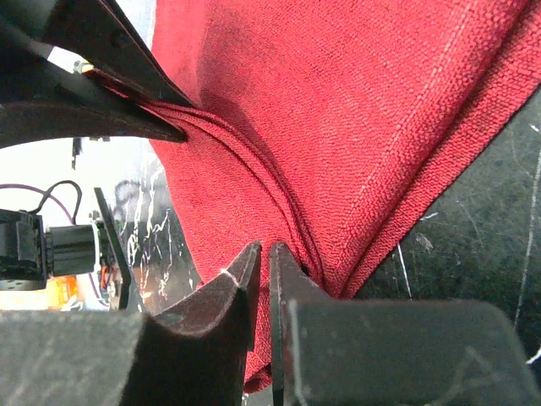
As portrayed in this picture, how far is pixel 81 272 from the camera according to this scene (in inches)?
17.79

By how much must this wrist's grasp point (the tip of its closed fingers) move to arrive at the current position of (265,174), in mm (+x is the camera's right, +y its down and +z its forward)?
(1, -31, 4)

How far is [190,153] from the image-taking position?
0.211 m

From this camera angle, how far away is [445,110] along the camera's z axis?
0.295ft

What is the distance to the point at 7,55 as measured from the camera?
125 millimetres

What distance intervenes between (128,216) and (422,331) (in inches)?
15.16

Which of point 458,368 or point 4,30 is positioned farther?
point 4,30

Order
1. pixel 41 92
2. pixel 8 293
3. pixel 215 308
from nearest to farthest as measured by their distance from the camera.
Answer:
pixel 215 308 < pixel 41 92 < pixel 8 293

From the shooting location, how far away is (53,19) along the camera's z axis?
0.112 meters

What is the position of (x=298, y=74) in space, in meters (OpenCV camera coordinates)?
(0.011, -0.049, 0.139)

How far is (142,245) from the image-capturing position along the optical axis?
0.342m

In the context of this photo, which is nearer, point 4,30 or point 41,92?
point 4,30

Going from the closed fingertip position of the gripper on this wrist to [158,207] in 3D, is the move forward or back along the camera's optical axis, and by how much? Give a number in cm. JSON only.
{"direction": "forward", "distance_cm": 15.2}

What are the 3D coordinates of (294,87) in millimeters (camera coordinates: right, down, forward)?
(9, -45, 142)

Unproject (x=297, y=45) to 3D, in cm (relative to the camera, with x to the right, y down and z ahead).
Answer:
(1.0, -6.0, 13.8)

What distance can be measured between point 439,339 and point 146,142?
32.3 centimetres

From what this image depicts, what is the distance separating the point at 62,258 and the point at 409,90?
44.4cm

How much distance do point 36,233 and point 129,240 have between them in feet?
0.395

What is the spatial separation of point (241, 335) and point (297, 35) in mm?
108

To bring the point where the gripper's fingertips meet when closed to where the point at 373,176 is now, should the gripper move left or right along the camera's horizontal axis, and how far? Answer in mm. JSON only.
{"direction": "right", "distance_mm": 33}

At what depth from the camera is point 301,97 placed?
0.455ft

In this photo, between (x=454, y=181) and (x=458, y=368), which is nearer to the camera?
(x=458, y=368)

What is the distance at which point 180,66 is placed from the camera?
236mm

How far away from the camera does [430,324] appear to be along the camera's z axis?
0.107ft

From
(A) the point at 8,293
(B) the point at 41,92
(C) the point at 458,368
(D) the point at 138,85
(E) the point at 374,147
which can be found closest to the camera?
(C) the point at 458,368

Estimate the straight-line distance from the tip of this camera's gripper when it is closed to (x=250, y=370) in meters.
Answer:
0.050
